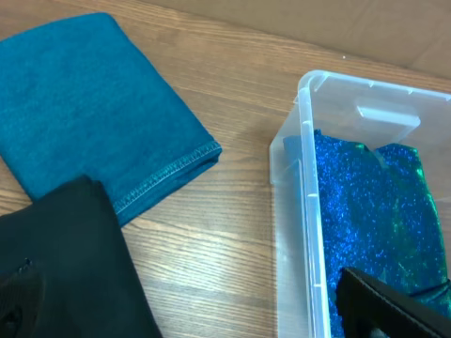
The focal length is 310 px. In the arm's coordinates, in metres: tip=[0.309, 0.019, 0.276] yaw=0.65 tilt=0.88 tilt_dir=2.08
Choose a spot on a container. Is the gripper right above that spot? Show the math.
Container: pixel (377, 113)
Going straight down, the gripper lands at: (147, 294)
Offset right in the picture ≈ 0.273 m
Offset up in the picture ≈ 0.214 m
Picture right, in the arm's axes = (cos(yaw), sin(yaw)) = (cos(0.65), sin(0.65)) = (0.796, 0.605)
Picture up, in the arm's axes = (-sin(yaw), cos(yaw)) = (-0.605, 0.796)
Move = offset right · picture right + offset up · picture up = 0.273 · (0.796, 0.605) + 0.214 · (-0.605, 0.796) = (0.088, 0.336) m
Goal = tip + move = (0.309, 0.019) + (0.088, 0.336) = (0.397, 0.355) m
Distance to move = √(0.088² + 0.336²) = 0.347 m
Lined up (within 0.02 m)? 0.347 ≥ 0.02, so no
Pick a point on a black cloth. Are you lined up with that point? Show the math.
Black cloth: pixel (61, 234)
Going straight down, the gripper lands at: (147, 294)
Offset right in the picture ≈ -0.088 m
Offset up in the picture ≈ 0.052 m
Picture right, in the arm's axes = (cos(yaw), sin(yaw)) = (cos(0.65), sin(0.65)) = (0.796, 0.605)
Picture up, in the arm's axes = (-sin(yaw), cos(yaw)) = (-0.605, 0.796)
Move = offset right · picture right + offset up · picture up = -0.088 · (0.796, 0.605) + 0.052 · (-0.605, 0.796) = (-0.102, -0.012) m
Goal = tip + move = (0.309, 0.019) + (-0.102, -0.012) = (0.207, 0.007) m
Distance to move = √((-0.102)² + (-0.012)²) = 0.103 m
Lined up (within 0.02 m)? 0.103 ≥ 0.02, so no
